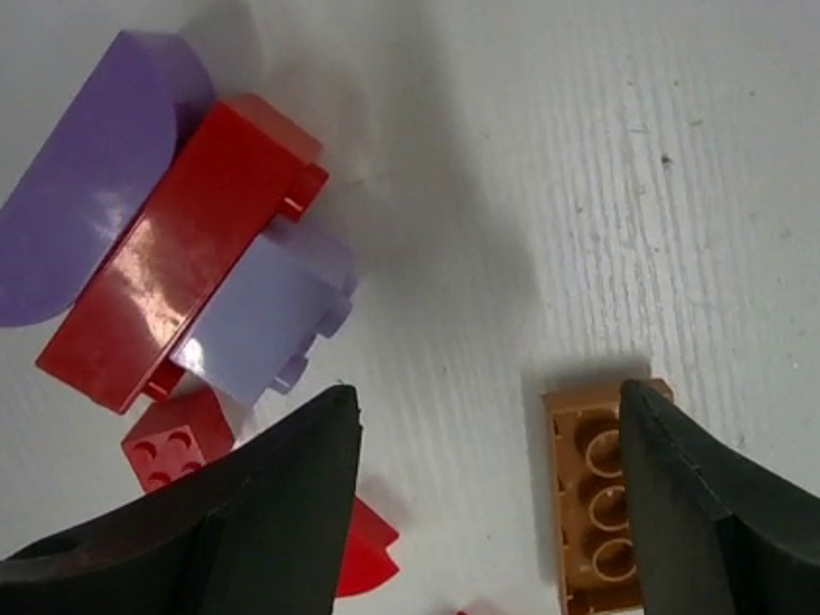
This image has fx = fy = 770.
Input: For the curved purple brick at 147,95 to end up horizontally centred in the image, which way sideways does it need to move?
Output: right
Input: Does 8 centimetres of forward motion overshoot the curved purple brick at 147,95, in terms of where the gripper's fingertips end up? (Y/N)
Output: Y
